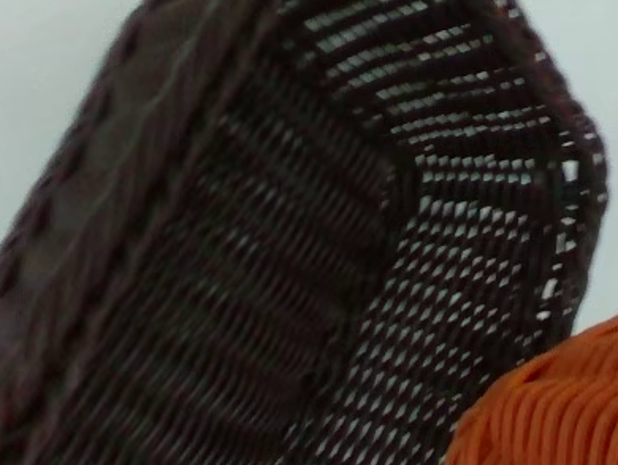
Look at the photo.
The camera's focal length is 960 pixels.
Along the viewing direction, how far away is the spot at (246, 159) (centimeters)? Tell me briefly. The depth of the spot at (246, 159) is 36.1 cm.
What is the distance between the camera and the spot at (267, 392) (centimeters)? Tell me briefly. The spot at (267, 392) sits 37.8 cm from the camera.
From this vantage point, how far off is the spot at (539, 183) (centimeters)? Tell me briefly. The z-distance from the camera to the spot at (539, 183) is 38.8 cm.
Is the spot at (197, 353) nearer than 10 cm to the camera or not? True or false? False.
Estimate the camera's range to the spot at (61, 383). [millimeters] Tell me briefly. The spot at (61, 383) sits 221 mm from the camera.
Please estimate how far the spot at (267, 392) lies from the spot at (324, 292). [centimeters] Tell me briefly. The spot at (324, 292) lies at a distance from the spot at (267, 392) of about 4.7 cm.
